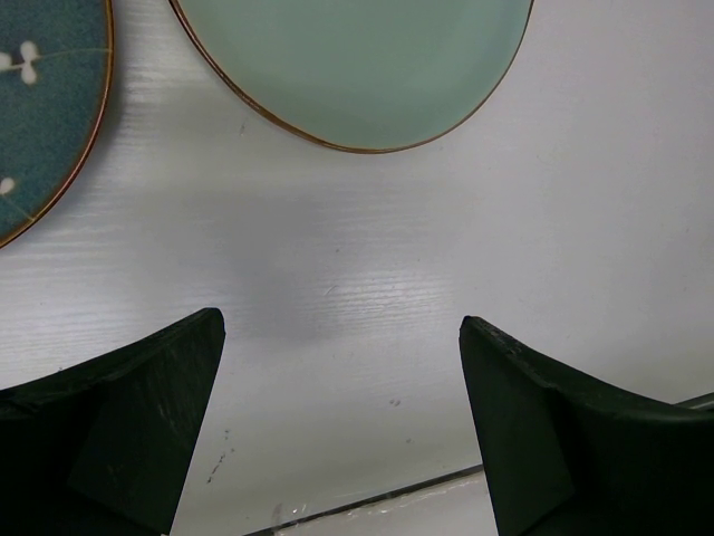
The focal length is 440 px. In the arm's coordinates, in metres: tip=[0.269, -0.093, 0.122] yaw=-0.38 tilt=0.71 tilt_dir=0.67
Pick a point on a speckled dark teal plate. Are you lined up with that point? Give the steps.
Speckled dark teal plate: pixel (56, 41)
Where the gripper would land if lowered straight down: (269, 250)
Gap right in the picture ~ -0.084 m
Gap up in the picture ~ 0.097 m
Picture right, in the arm's axes = (cos(yaw), sin(yaw)) = (cos(-0.38), sin(-0.38)) = (0.929, -0.371)
Picture up, in the arm's axes = (-sin(yaw), cos(yaw)) = (0.371, 0.929)
Move = gap right * picture right + gap up * picture up = -0.084 * (0.929, -0.371) + 0.097 * (0.371, 0.929) = (-0.042, 0.121) m
Target = tip + move = (0.269, -0.093) + (-0.042, 0.121) = (0.227, 0.028) m
Length of the move = sqrt((-0.042)**2 + 0.121**2) = 0.128 m
Lined up (within 0.02 m)? 0.128 >= 0.02, so no
